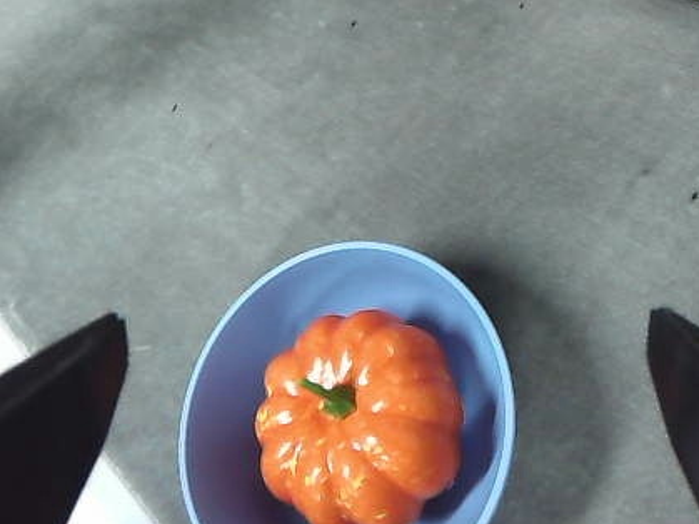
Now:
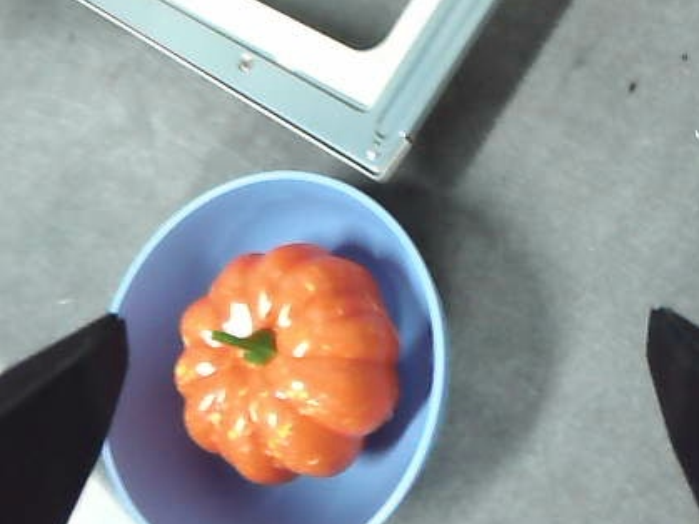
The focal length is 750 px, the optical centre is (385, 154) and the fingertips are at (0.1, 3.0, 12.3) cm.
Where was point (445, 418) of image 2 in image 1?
[504, 493]
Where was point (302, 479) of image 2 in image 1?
out of view
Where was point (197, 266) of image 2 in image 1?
[279, 323]
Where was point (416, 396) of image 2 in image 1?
[476, 469]
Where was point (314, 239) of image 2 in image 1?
[392, 308]
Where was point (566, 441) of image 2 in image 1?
out of view
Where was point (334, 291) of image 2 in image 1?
[410, 356]
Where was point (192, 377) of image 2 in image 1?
[273, 424]
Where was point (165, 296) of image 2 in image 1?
[249, 348]
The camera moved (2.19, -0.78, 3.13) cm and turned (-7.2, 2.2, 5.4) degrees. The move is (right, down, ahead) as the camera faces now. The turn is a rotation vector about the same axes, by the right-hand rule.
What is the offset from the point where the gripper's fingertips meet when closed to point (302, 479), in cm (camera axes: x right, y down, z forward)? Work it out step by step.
Same point in image 1: out of view, so can't triangulate
Depth by eye ≈ 28.8 cm
Right of the camera = (x - centre x) × depth / focal length = (302 - 385) × 28.8 / 750 = -3.2 cm
Down from the camera = (y - centre y) × depth / focal length = (479 - 154) × 28.8 / 750 = 12.5 cm
From the fingertips = (right, down, depth) - fingertips = (-3.2, 12.5, 28.8) - (0.1, 3.0, 12.3) = (-3.3, 9.5, 16.5) cm
Would closing now pinch that exact spot? no
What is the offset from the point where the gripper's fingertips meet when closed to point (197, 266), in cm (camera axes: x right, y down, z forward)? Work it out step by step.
Same point in image 1: (279, 323)
Lens distortion: small
Without the rotation = (279, 323) rotated by (7.2, -2.2, -5.4) degrees = (264, 237)
Parallax in x = 264 - 197 = 67 px
Pixels from centre = 264 - 385 = -121 px
Depth = (focal length × move right - pixels from centre × move ahead) / parallax = (750 × 2.19 - (-121) × 3.13) / 67 = (1642.5 - (-378.73)) / 67 = 2021.23 / 67 = 30.2 cm
Right of the camera = (x - centre x) × depth / focal length = (197 - 385) × 30.2 / 750 = -7.6 cm
Down from the camera = (y - centre y) × depth / focal length = (266 - 154) × 30.2 / 750 = 4.5 cm
From the fingertips = (right, down, depth) - fingertips = (-7.6, 4.5, 30.2) - (0.1, 3.0, 12.3) = (-7.7, 1.5, 17.9) cm
Would closing now pinch that exact spot? no
